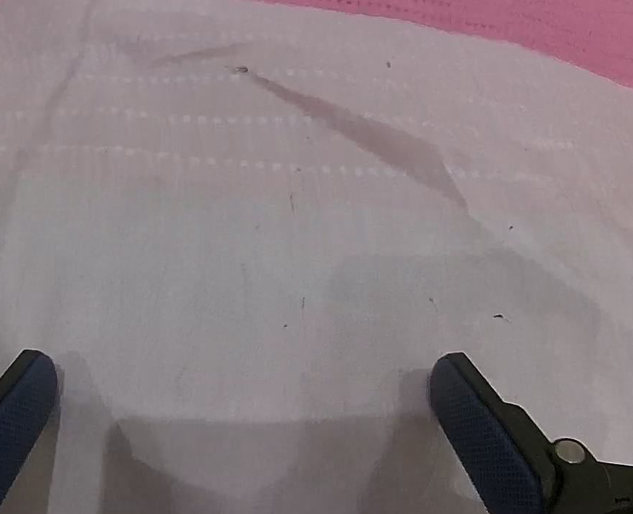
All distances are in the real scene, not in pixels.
- how far the spot at pixel (175, 309) from the spot at pixel (484, 262)
- 10.1 cm
- camera to the spot at pixel (116, 114) distance pls
- 14.8 cm
- how far is the spot at pixel (483, 195) from the spot at pixel (591, 75) in real life
- 16.5 cm
- Please report the distance between the lens and the spot at pixel (483, 195).
- 15.8 cm
